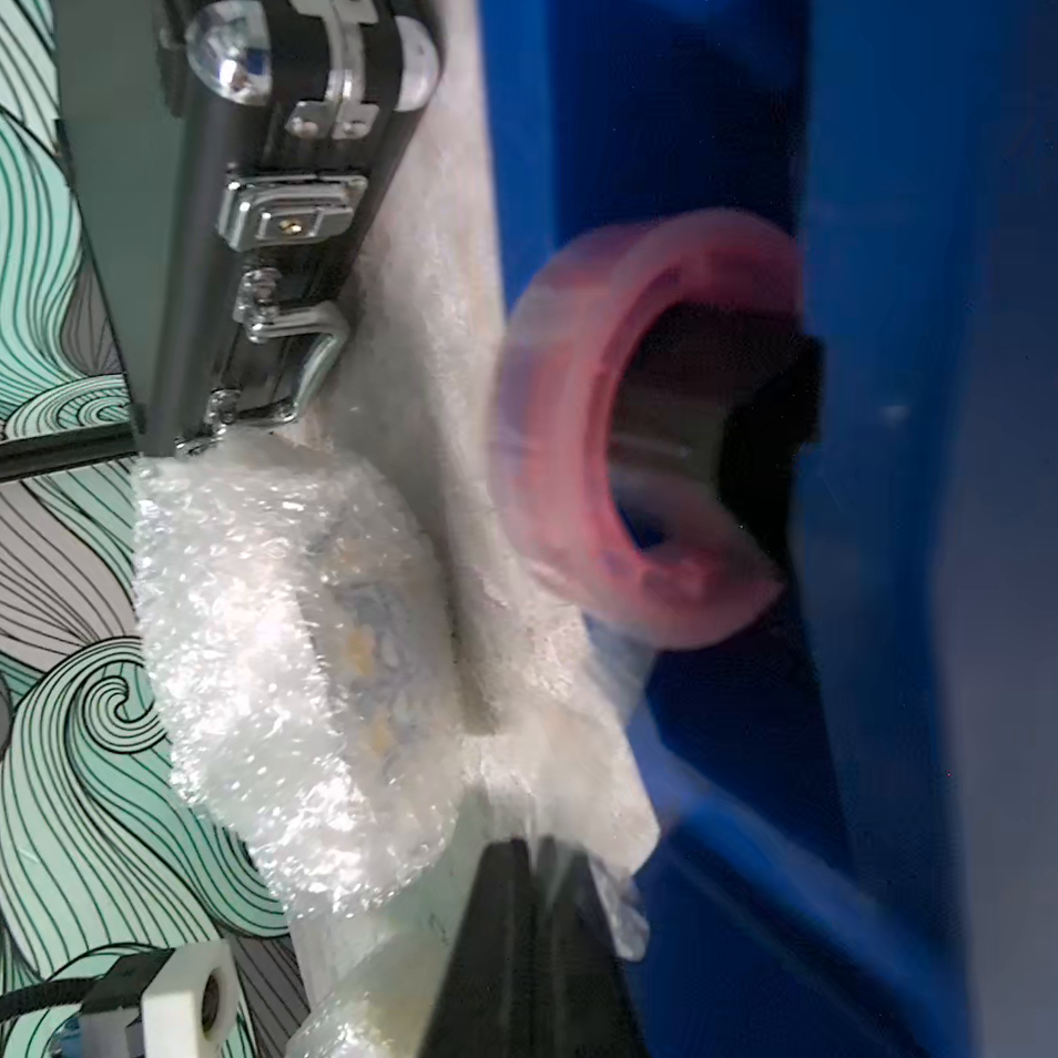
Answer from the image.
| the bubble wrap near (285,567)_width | 0.099m |
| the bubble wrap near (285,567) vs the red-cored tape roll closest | the red-cored tape roll |
